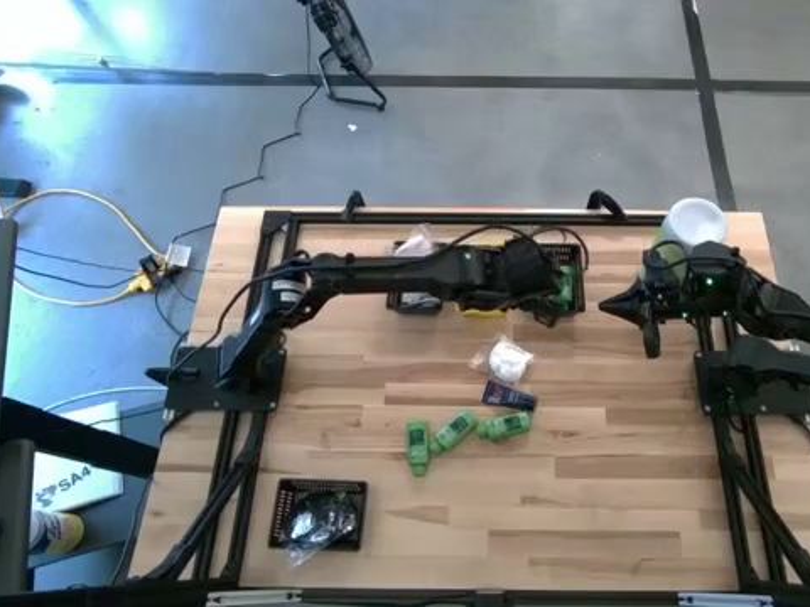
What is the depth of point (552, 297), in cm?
85.1
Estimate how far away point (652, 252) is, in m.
0.90
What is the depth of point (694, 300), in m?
0.82
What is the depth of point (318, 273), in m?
0.69
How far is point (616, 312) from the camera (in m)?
0.89
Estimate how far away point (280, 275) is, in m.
0.73
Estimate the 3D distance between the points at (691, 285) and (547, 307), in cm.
22.4
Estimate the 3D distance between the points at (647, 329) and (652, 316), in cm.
5.1
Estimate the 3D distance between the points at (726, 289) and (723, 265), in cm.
4.3
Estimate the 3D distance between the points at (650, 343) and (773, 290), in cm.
19.0
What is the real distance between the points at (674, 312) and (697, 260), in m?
0.10
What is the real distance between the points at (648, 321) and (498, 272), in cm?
25.1
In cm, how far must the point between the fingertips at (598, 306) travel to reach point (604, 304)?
1.5
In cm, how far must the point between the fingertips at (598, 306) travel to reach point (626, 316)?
5.0
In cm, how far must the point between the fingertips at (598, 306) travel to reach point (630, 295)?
5.6
